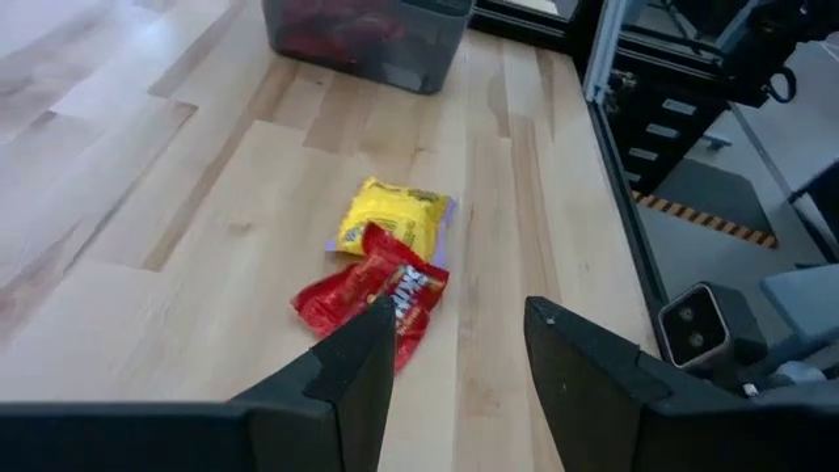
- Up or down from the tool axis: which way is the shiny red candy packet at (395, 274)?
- down
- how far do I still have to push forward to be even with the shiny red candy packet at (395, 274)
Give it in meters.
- 0.133 metres
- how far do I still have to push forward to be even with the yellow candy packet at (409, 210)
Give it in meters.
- 0.182 metres
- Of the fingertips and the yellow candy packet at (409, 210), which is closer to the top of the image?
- the yellow candy packet at (409, 210)
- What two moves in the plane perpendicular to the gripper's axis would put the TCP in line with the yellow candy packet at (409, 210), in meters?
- 0.020 metres to the left, 0.025 metres down
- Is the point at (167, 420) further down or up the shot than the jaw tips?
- down
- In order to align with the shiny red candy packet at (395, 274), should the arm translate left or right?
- left
